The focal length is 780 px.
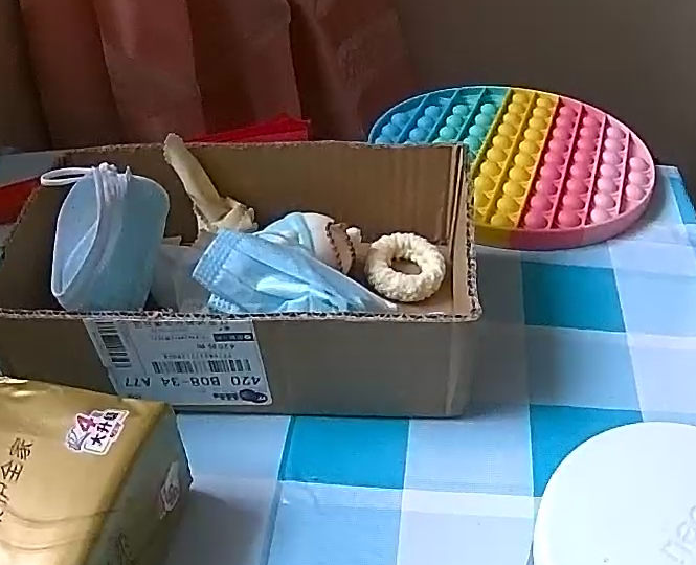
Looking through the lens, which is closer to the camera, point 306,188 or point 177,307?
point 177,307

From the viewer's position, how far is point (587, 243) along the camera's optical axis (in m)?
0.447

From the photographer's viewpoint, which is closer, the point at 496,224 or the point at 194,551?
the point at 194,551

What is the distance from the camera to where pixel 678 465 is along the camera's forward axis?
9.30 inches

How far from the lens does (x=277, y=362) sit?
327 millimetres

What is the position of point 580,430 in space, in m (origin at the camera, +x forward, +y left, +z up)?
(0.338, -0.105, -0.065)

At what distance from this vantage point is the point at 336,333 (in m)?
0.313

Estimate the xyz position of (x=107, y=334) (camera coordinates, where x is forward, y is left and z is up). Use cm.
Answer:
(32.0, 10.2, -2.0)

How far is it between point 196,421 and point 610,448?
0.627 ft

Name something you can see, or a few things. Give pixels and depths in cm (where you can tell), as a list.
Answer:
- white lid (670,562): 20.8 cm
- cardboard box (231,355): 32.6 cm
- gold tissue pack (21,522): 24.0 cm
- rainbow pop-it mat (523,165): 49.5 cm
- fluffy ring (404,267)

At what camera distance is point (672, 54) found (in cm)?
110.8

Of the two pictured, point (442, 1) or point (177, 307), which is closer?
point (177, 307)

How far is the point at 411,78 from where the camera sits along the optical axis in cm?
117.6

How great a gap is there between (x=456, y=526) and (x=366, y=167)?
0.196m

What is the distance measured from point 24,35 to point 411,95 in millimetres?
637

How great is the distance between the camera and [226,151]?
0.410m

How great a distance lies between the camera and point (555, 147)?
514 millimetres

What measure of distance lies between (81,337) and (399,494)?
0.499ft
